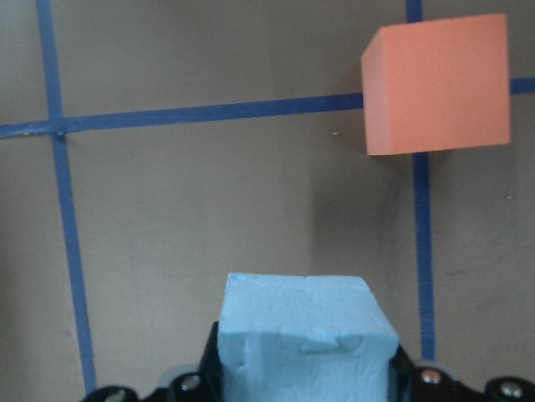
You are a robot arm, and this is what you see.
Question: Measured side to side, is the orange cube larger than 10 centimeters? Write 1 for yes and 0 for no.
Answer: 0

